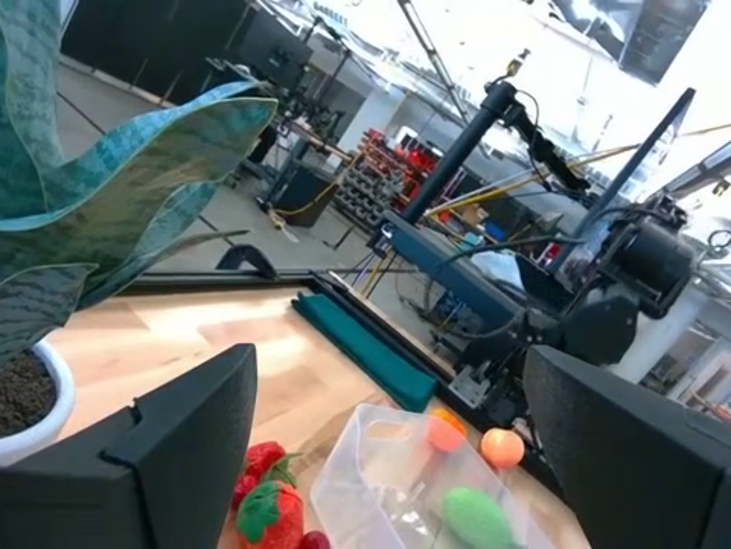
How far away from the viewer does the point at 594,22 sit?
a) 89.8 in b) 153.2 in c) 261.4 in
b
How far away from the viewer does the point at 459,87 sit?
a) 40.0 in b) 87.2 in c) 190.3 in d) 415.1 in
c
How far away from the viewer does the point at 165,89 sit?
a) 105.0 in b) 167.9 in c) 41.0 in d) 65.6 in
b
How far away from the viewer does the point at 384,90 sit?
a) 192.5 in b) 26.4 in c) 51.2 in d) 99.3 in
a
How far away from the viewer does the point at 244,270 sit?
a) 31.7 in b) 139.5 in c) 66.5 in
a
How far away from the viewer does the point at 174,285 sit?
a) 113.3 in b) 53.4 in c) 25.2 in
c
